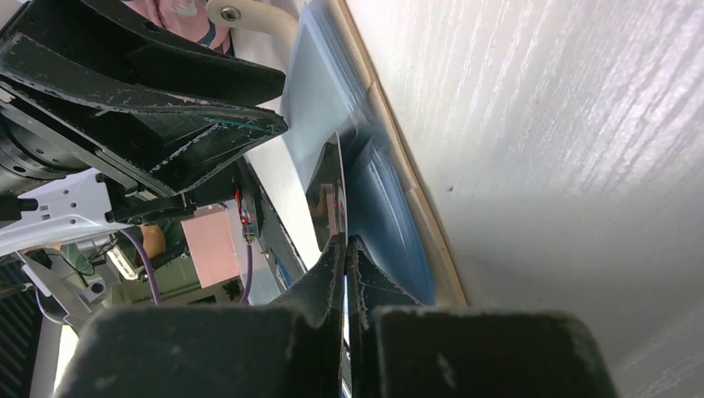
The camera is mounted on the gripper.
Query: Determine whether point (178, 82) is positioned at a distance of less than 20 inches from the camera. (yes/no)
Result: yes
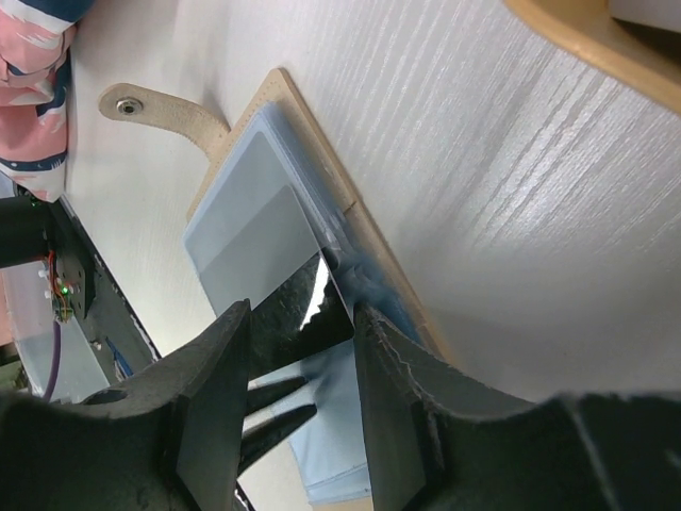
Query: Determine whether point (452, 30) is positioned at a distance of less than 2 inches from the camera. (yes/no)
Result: no
